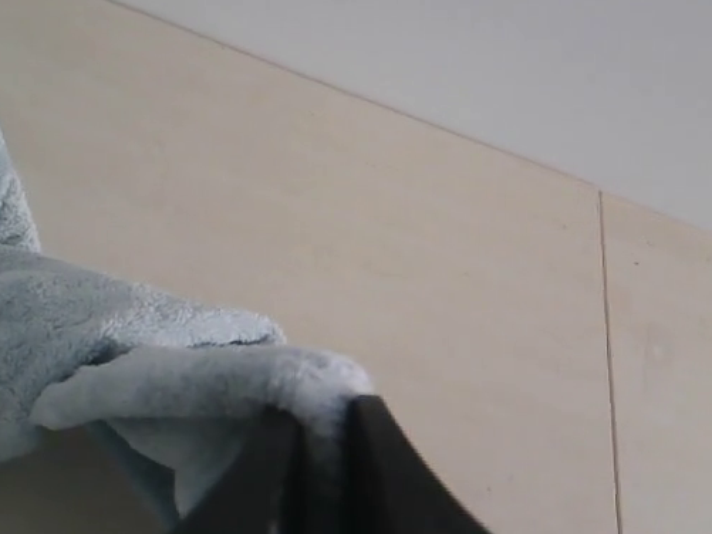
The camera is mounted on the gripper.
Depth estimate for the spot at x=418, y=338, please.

52.1 cm

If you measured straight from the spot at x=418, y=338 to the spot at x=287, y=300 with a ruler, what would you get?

10.3 cm

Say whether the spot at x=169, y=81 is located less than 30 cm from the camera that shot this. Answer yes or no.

no

